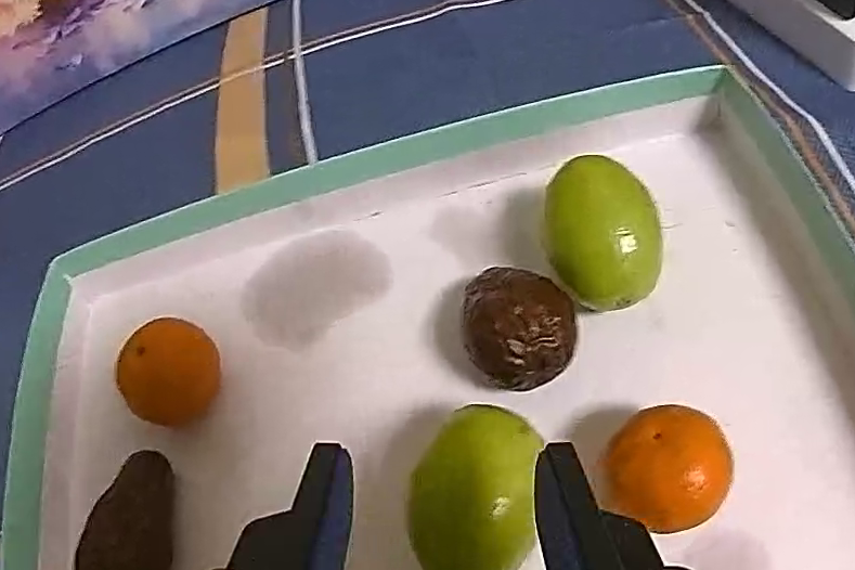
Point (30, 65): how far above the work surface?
3.1 centimetres

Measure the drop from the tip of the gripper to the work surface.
6.6 centimetres

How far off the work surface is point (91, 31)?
3.2 centimetres

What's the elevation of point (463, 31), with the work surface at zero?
0.0 centimetres

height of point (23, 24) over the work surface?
5.8 centimetres

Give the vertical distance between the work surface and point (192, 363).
2.4 centimetres

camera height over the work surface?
19.2 centimetres

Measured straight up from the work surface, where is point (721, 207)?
0.0 centimetres

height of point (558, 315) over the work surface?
2.6 centimetres

